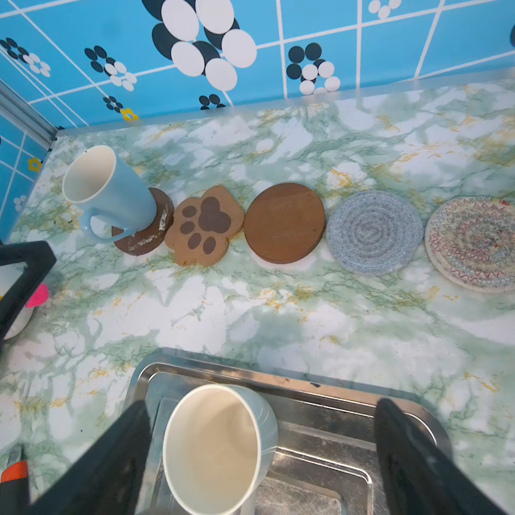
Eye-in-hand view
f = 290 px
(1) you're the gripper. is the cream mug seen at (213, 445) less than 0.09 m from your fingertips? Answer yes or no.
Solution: no
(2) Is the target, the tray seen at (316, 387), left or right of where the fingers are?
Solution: right
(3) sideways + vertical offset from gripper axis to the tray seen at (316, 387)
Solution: right: 65 mm, then down: 168 mm
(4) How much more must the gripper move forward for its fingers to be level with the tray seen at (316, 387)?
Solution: approximately 151 mm
